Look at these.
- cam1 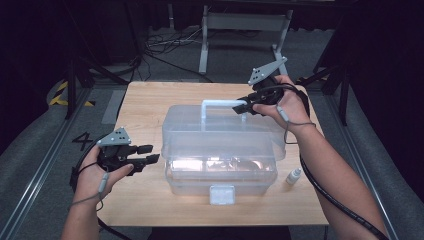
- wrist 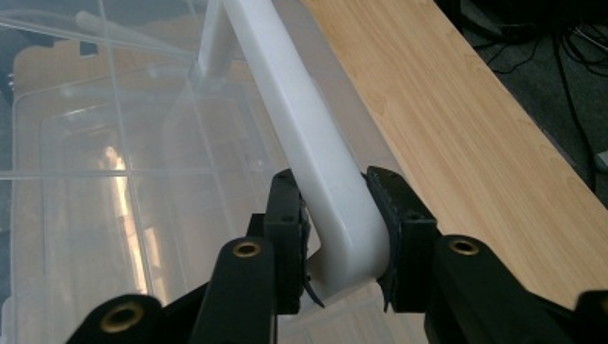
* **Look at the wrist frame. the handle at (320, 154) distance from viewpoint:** 9.2 centimetres
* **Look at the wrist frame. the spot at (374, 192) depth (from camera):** 9.4 centimetres
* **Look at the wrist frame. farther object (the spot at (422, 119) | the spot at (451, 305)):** the spot at (422, 119)
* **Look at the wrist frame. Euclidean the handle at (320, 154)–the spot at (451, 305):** 4.8 centimetres
